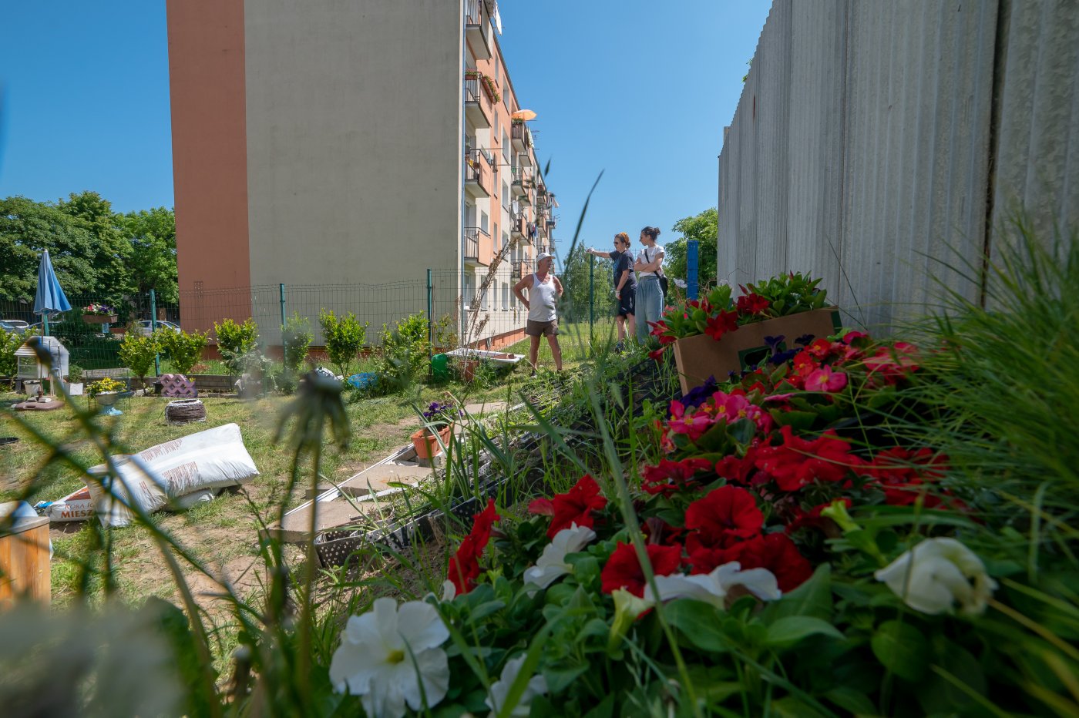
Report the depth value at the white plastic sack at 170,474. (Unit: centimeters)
~294.1cm
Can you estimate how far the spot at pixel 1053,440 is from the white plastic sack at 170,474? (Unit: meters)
~3.079m
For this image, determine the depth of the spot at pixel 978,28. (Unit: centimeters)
~147.2cm
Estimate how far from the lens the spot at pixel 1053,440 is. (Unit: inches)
~33.8in
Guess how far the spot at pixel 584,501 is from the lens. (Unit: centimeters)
~107.8cm
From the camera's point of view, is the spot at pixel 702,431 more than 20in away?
Yep
